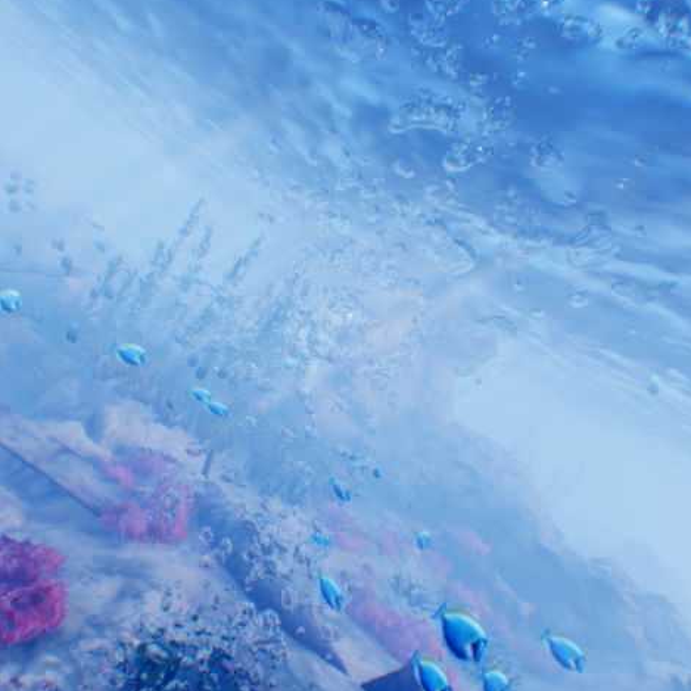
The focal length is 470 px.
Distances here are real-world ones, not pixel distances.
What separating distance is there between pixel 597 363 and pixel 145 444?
26.2 meters

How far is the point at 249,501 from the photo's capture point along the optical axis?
15.5 meters

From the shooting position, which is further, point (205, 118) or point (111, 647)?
point (205, 118)

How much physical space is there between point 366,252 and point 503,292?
1057 centimetres

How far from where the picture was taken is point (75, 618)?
236 inches

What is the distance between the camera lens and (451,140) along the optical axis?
14042mm

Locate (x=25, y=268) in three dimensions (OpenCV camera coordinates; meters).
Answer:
(-14.07, -3.37, 19.48)

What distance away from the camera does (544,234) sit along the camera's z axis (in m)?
16.7

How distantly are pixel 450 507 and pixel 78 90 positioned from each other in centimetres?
4394

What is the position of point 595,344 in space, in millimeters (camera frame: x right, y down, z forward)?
(12888, -89, 25847)

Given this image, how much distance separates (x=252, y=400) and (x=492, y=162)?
13872mm

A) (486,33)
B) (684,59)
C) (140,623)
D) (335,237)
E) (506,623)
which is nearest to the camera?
(140,623)

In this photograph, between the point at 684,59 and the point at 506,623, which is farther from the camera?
the point at 506,623

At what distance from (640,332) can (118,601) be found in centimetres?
2120

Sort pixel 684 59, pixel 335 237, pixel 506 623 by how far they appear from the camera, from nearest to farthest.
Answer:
pixel 684 59, pixel 506 623, pixel 335 237

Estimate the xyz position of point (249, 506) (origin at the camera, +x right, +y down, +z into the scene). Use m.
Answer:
(-3.17, 5.21, 15.12)

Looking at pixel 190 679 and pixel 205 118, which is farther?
pixel 205 118

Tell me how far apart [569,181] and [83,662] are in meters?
14.1

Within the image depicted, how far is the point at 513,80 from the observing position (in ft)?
34.0

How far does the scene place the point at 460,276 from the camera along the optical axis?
91.4 ft

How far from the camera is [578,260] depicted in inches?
677

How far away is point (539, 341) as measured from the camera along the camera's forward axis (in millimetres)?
32365

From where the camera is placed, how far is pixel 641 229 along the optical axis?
13231 millimetres
